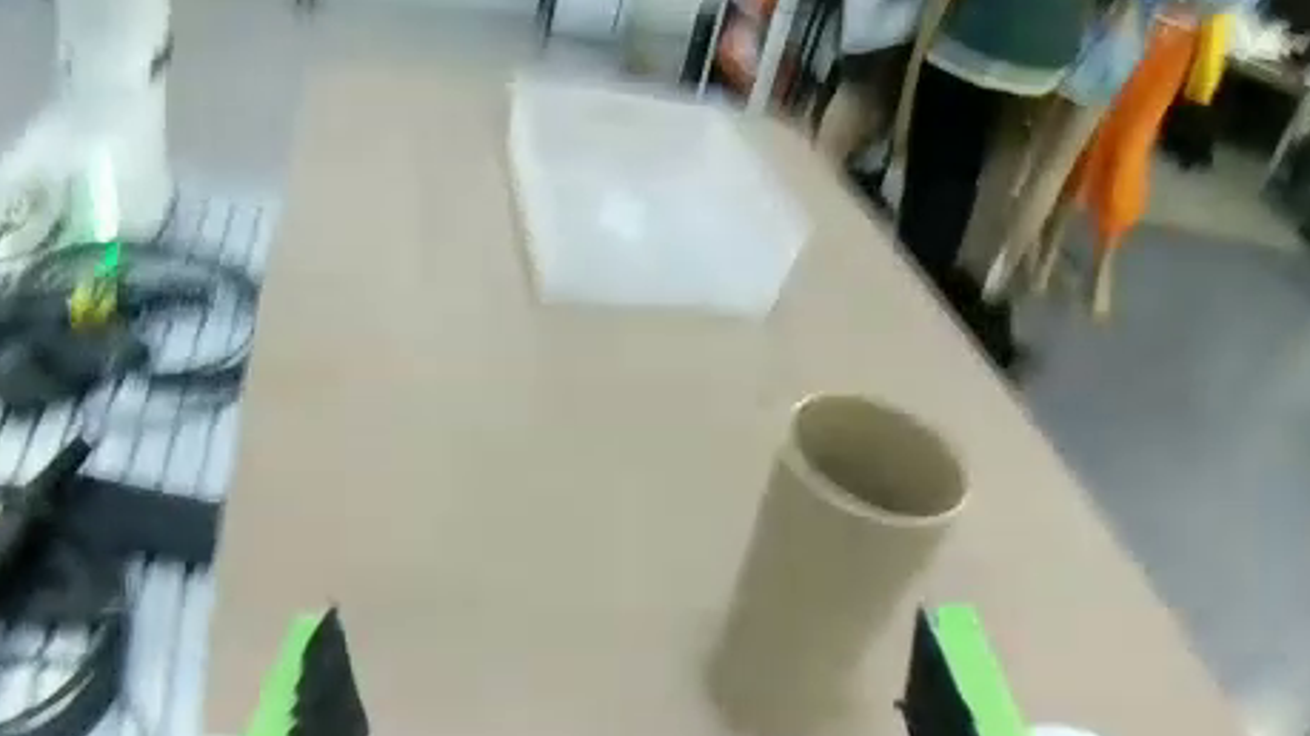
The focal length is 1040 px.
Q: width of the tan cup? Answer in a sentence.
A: To grasp the tan cup, the gripper must open about 7.1 cm.
